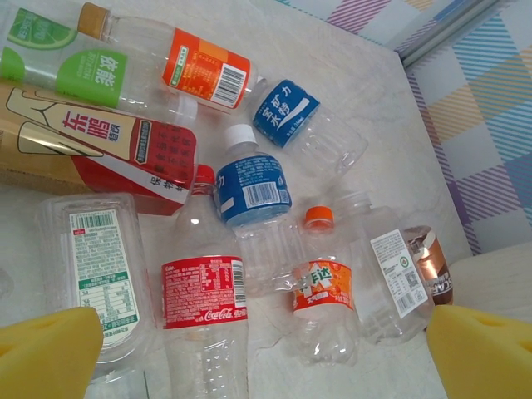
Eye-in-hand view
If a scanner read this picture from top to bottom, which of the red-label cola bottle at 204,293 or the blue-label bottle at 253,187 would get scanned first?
The blue-label bottle
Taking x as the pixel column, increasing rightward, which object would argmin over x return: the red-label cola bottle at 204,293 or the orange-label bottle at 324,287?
The red-label cola bottle
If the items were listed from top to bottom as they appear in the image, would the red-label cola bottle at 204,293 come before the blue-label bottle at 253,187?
No
